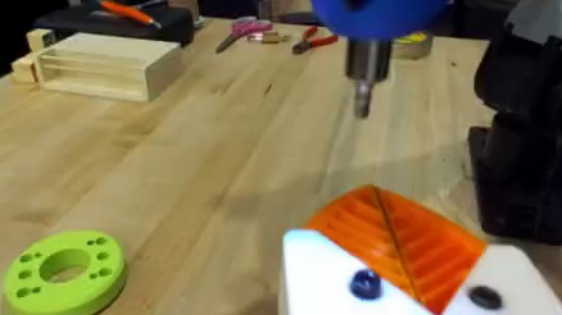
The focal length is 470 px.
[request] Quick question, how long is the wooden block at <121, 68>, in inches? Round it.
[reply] 8
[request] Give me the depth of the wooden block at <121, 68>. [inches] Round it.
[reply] 26
